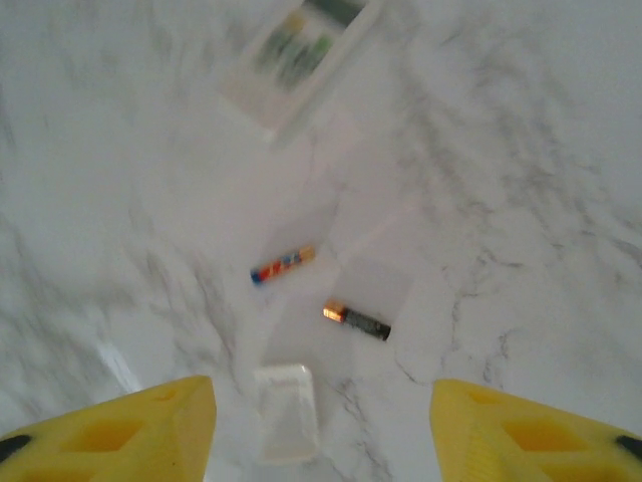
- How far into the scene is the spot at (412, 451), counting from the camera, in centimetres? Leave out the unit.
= 23.7
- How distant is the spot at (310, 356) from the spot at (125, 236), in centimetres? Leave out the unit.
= 14.8
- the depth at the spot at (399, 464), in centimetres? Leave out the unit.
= 23.6
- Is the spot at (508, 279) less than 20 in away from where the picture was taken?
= Yes.
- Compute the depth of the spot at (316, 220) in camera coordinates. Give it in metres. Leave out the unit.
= 0.263
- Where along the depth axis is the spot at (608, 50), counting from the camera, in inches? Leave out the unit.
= 10.9
